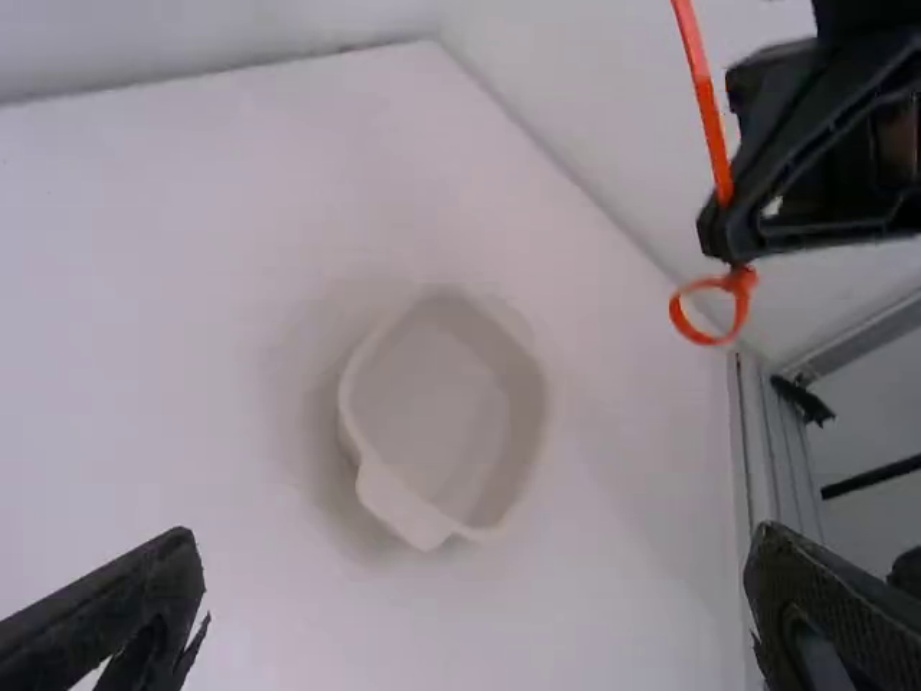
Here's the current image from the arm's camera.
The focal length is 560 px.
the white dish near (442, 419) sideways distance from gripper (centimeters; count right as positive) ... -2
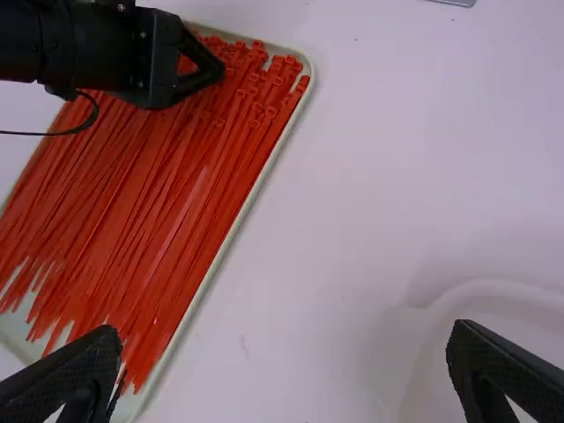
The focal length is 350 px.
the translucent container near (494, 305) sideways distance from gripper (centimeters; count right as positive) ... +14
